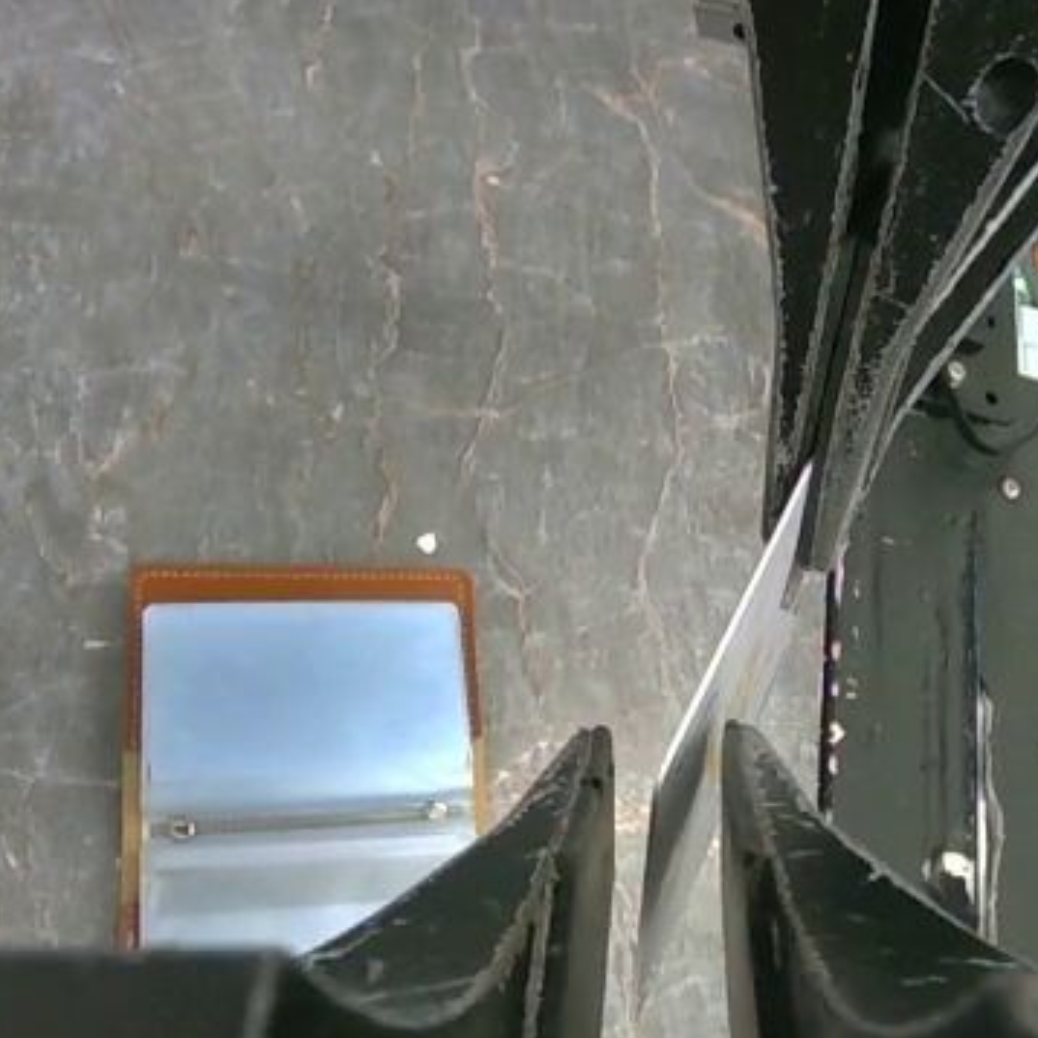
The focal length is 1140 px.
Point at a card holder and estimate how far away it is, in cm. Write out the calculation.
Position in the image: (302, 769)
Edges: (123, 756), (482, 762)
Size in pixels = sqrt((482 - 123)^2 + (762 - 756)^2) = 359 px
Actual size: about 10.4 cm
Distance from the camera = focal length * actual size / size in pixels = 1140 * 10.4 / 359 = 33.0 cm
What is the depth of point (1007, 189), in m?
0.172
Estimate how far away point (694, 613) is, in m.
0.413
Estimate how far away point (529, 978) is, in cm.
7.3
